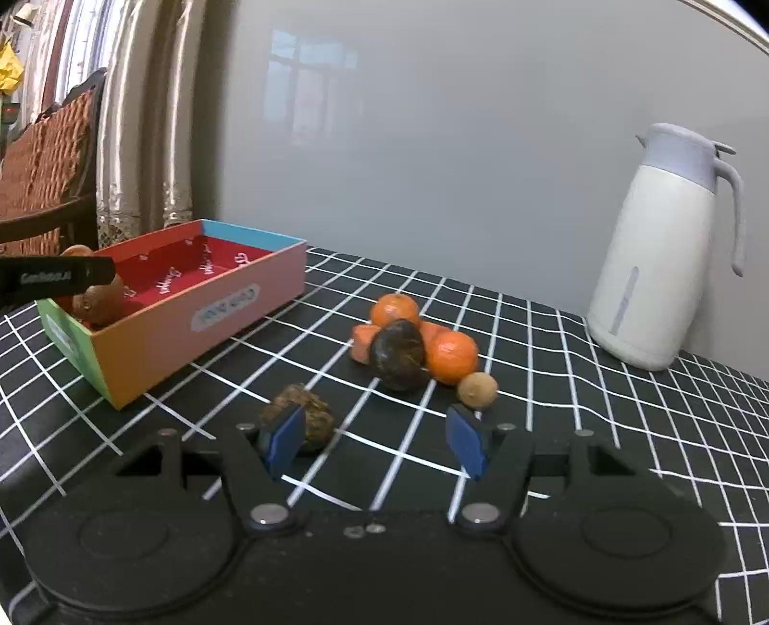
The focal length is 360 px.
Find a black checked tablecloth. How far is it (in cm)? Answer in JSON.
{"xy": [577, 409], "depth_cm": 24.0}
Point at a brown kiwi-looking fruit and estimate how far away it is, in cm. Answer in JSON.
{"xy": [99, 298], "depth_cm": 23.0}
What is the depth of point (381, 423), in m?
0.219
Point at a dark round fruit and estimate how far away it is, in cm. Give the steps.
Pixel: (397, 354)
Edges: (389, 323), (403, 393)
Span in pixels = √((403 − 389)² + (393 − 323)²) = 71 px
Physical span ≈ 5.0 cm
Depth = focal length × physical span ÷ span in pixels = 360 × 5.0 ÷ 71 = 25.4 cm
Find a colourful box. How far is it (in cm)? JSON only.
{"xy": [202, 308], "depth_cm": 23.4}
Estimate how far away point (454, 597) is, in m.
0.037
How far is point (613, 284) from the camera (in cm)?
31.7
